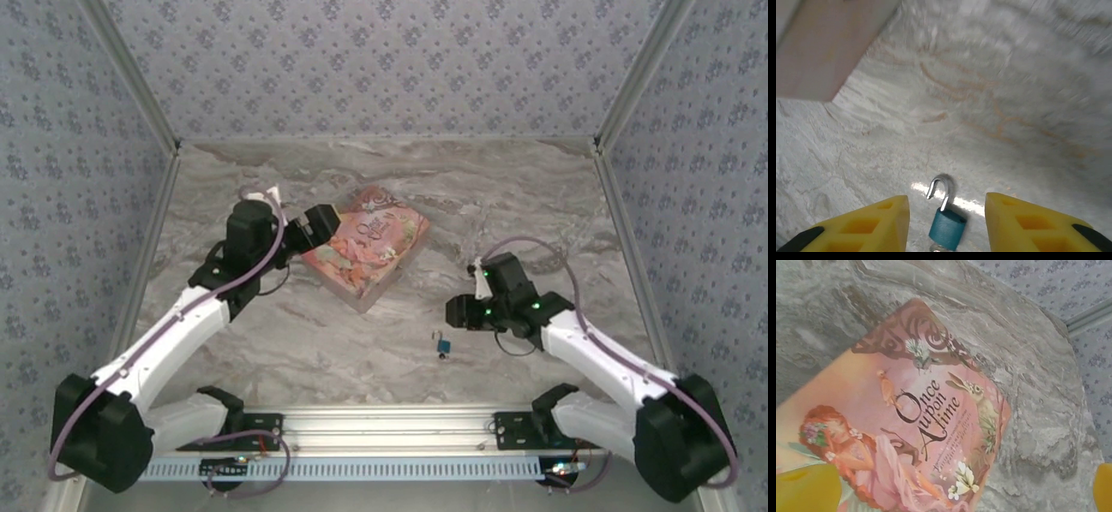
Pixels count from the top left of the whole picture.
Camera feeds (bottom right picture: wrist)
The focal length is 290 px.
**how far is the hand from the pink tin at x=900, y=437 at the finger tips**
~0.152 meters

